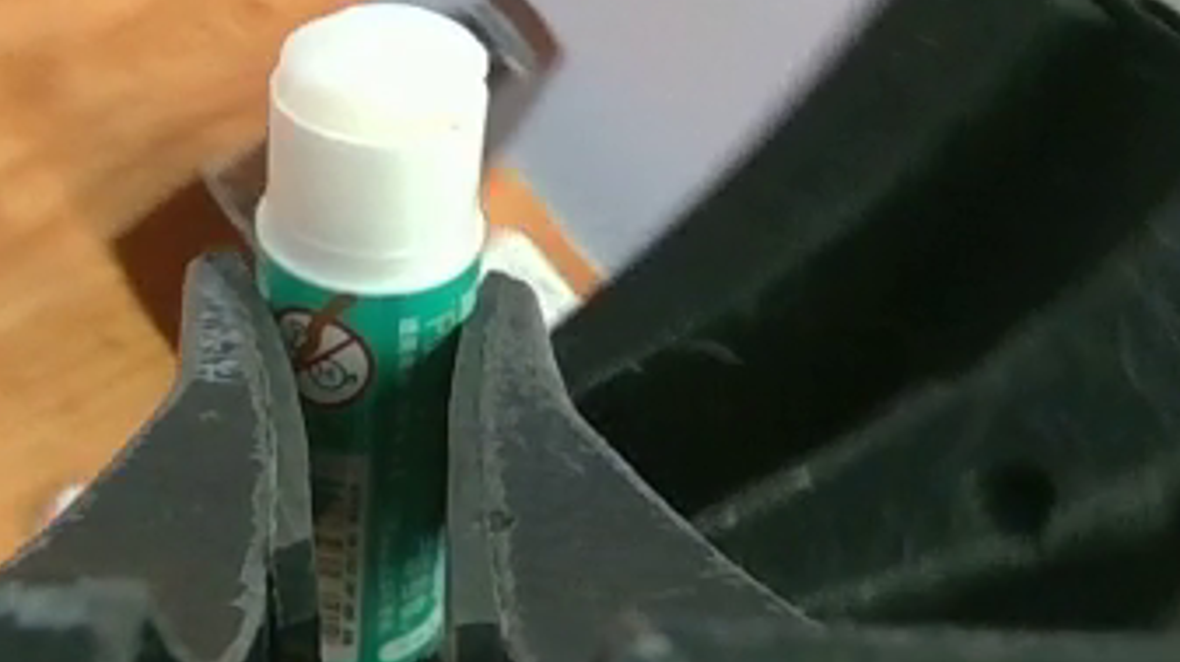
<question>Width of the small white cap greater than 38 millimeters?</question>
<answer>Nope</answer>
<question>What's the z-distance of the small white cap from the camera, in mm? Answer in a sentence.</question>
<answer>That's 121 millimeters.</answer>
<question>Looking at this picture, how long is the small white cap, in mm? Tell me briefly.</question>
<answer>Around 24 millimeters long.</answer>
